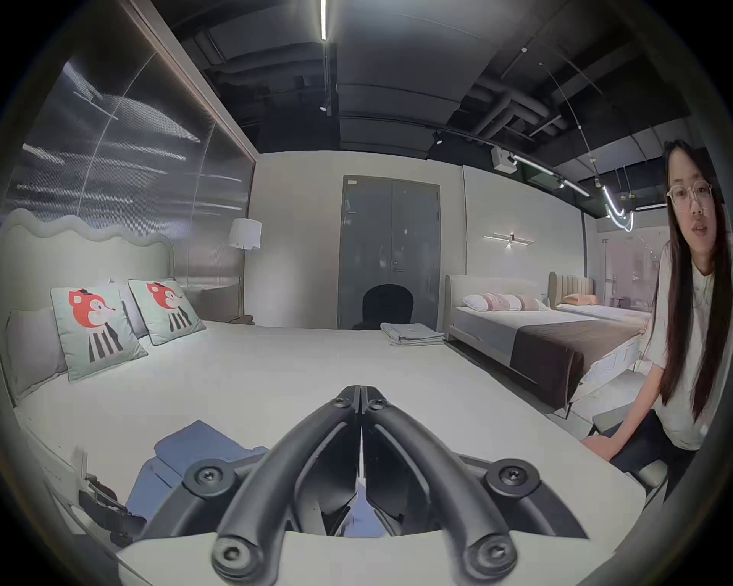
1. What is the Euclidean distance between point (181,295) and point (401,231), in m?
Approx. 2.681 meters
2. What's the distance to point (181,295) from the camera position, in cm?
Approx. 101.3 centimeters
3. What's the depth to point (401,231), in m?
Approx. 2.955 meters
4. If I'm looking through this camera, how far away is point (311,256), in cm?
Approx. 286.2 centimeters
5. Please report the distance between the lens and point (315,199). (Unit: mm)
Approx. 2808 millimeters
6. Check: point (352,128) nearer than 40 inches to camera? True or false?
False
